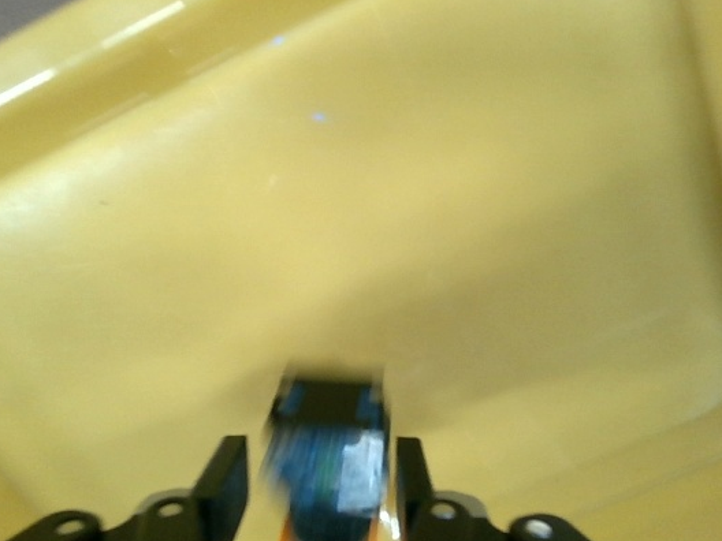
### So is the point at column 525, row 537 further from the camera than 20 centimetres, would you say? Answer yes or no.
no

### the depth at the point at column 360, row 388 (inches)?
6.0 inches

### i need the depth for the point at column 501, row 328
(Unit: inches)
7.7 inches

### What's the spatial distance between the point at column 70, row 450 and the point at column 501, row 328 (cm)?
17.0 centimetres

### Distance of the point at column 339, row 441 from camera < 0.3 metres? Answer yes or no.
yes

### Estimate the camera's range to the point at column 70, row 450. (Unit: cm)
20.1 centimetres

